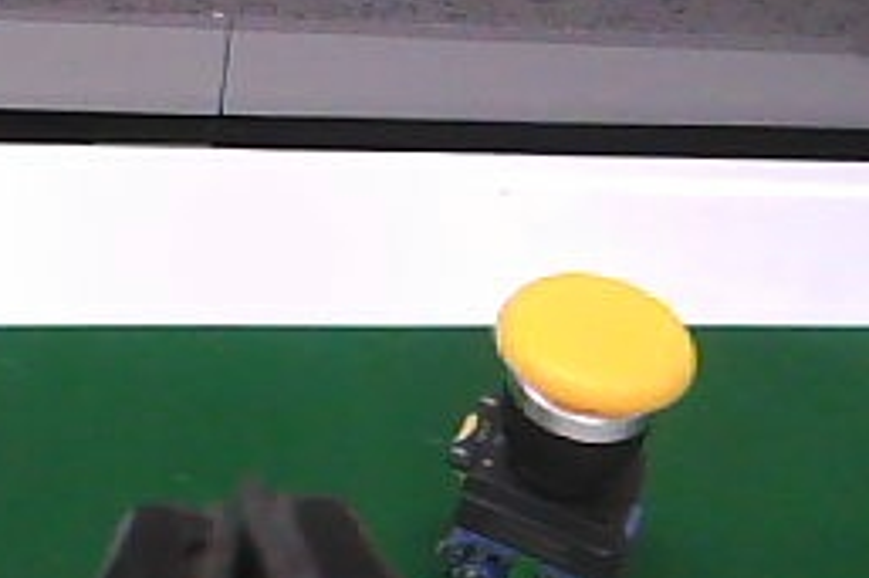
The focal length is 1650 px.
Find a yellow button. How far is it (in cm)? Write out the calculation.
Position in the image: (596, 346)
Endpoints: (498, 346), (691, 346)
Size in pixels = 691 - 498 = 193 px
True size ≈ 3.7 cm
Distance = focal length * true size / size in pixels = 1650 * 3.7 / 193 = 31.6 cm
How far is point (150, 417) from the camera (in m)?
0.397
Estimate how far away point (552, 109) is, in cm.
62.2
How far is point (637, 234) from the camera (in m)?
0.591
